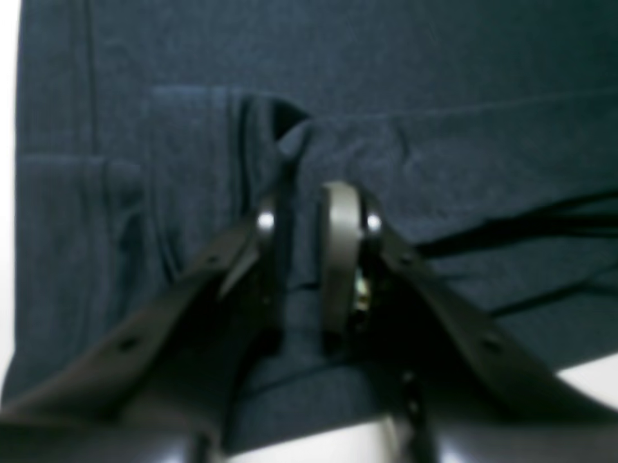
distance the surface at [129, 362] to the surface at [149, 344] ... 0.4 cm
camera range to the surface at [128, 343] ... 6.1 cm
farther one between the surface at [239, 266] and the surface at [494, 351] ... the surface at [239, 266]
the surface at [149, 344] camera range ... 6.1 cm
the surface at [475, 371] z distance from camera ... 5.5 cm
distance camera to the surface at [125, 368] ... 5.6 cm
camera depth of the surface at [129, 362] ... 5.7 cm
